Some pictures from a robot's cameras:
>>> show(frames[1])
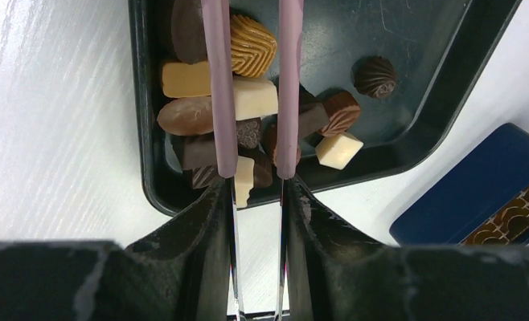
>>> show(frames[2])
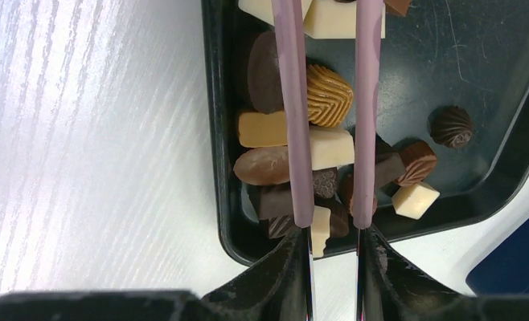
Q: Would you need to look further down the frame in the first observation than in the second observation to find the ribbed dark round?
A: no
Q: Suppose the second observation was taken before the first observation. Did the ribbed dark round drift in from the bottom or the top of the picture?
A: the bottom
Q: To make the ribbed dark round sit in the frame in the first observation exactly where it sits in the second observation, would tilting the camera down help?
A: no
